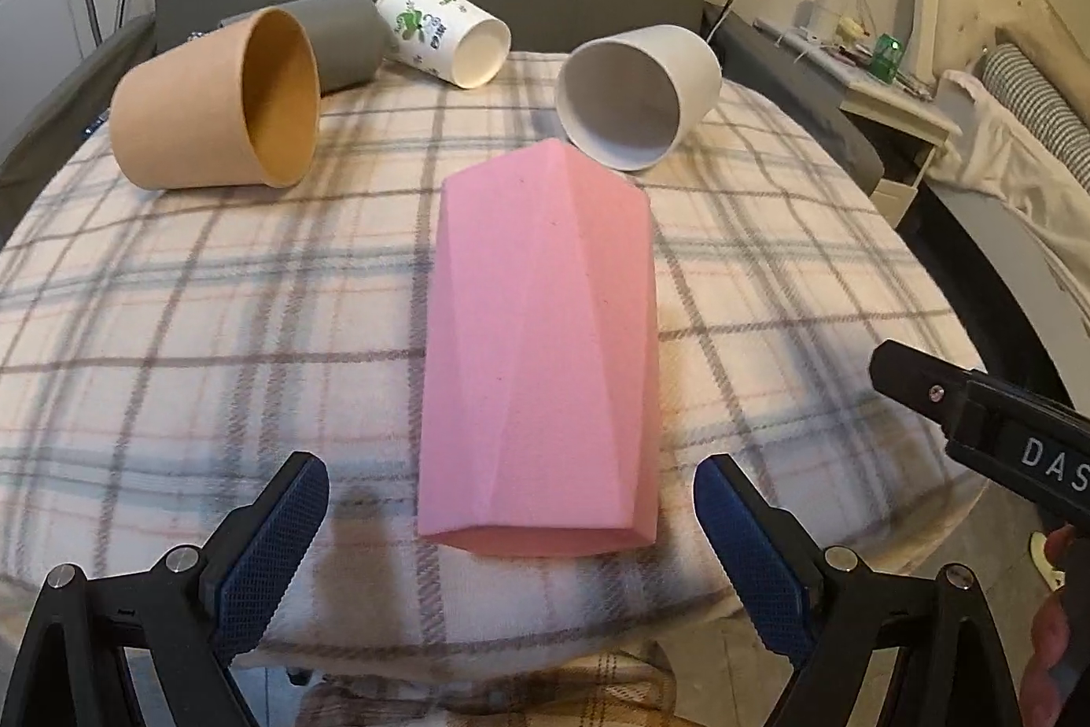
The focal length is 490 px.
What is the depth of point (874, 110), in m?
0.731
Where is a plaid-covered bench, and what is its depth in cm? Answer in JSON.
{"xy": [174, 337], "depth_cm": 15.1}
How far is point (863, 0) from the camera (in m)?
0.827
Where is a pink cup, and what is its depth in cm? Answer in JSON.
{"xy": [540, 352], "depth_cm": 9.6}
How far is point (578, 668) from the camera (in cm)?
20.5
